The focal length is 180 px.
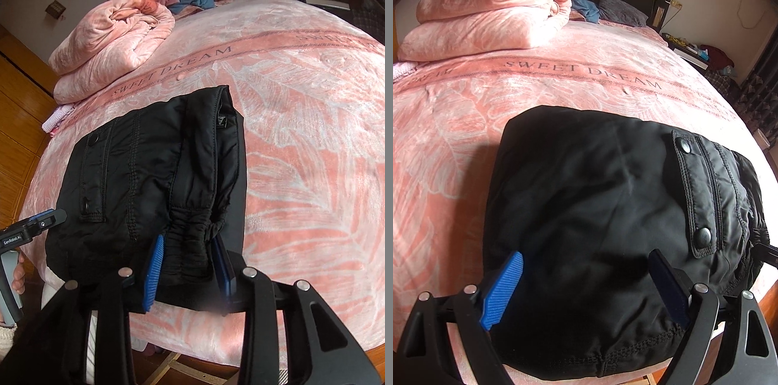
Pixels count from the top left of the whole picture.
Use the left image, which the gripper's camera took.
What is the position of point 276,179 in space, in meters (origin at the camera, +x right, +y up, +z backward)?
(0.087, 0.014, -0.172)

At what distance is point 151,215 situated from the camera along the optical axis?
5.43 inches

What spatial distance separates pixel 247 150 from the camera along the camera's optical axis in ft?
0.663

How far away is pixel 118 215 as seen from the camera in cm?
15.1

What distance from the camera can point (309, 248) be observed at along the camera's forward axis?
5.10 inches

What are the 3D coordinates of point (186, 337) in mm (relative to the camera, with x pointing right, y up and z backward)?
(-4, -139, -134)

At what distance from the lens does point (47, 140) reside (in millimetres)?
1610

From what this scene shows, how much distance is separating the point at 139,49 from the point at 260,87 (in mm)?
602

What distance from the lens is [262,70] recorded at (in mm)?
250

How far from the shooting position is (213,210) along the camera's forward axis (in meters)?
0.130

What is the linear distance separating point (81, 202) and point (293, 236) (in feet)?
0.733

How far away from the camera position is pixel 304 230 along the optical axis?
13.9 cm

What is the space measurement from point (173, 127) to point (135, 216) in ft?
0.268

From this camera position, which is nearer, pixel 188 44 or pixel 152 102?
pixel 152 102

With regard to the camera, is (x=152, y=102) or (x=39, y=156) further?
(x=39, y=156)

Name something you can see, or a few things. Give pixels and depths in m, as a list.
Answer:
- pants [139, 184]: 0.147 m

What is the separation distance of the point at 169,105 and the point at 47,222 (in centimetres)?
19.6

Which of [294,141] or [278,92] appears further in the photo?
[278,92]
